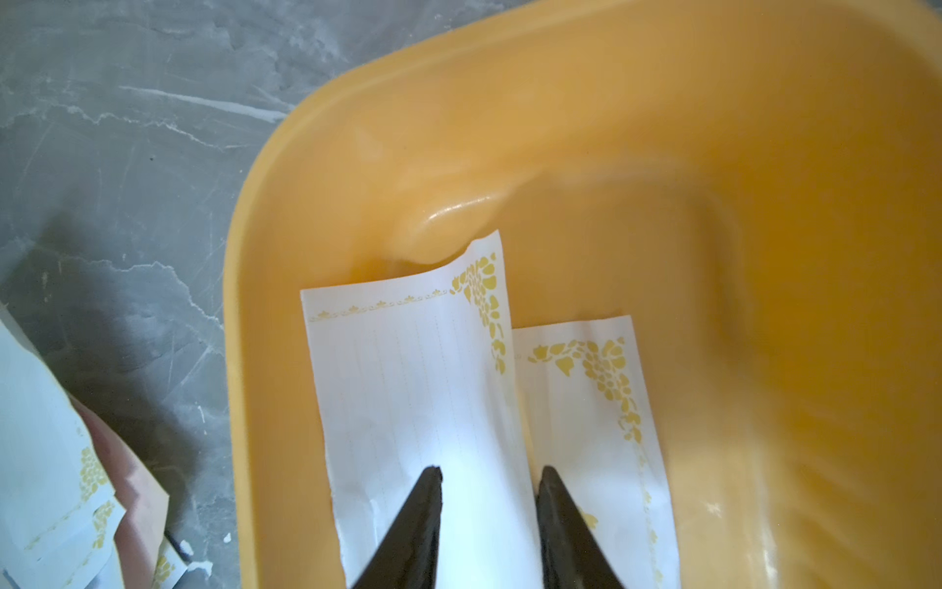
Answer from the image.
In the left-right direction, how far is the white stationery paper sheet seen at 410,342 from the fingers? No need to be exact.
3 centimeters to the left
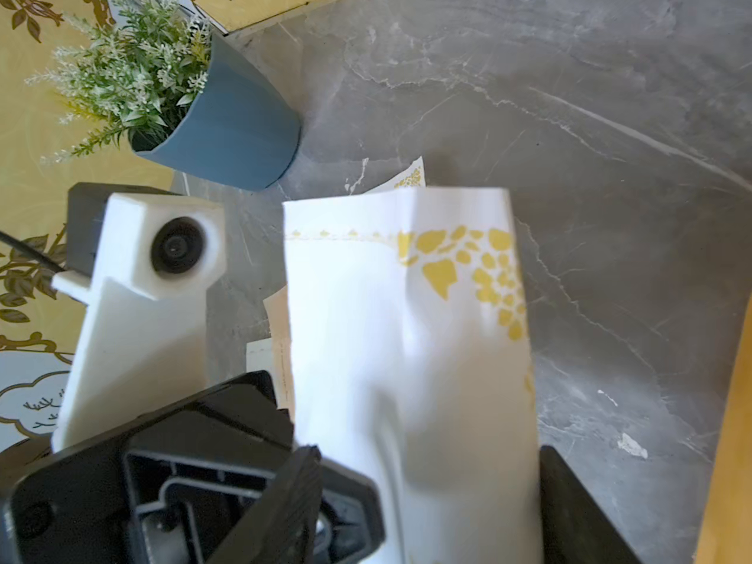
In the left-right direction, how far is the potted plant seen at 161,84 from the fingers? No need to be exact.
22 centimeters to the left
